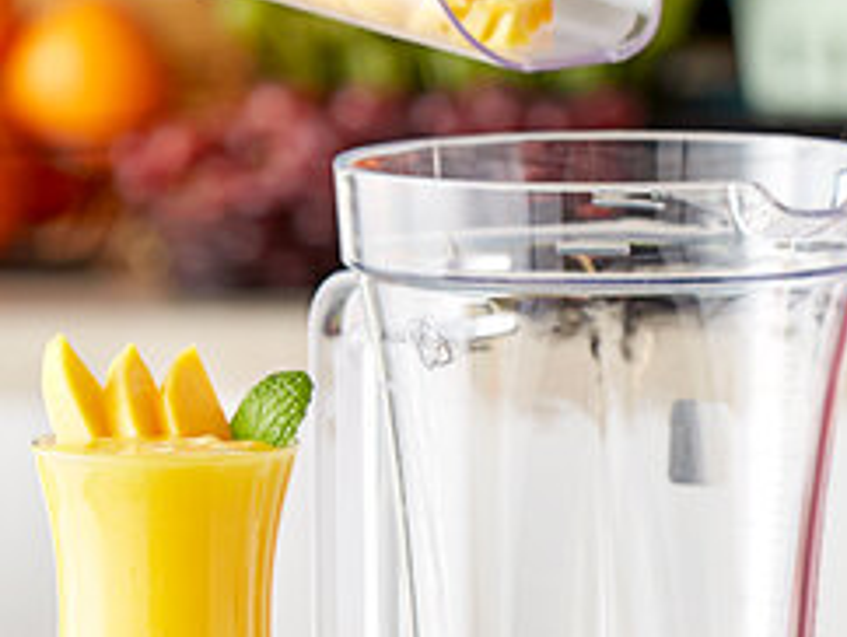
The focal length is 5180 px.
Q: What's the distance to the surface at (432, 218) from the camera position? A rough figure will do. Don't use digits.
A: Four feet.
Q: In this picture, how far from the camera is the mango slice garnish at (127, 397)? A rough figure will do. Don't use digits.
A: Four feet.
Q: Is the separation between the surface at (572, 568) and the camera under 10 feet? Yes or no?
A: Yes.
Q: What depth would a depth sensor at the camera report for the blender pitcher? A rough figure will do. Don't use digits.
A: Four feet.
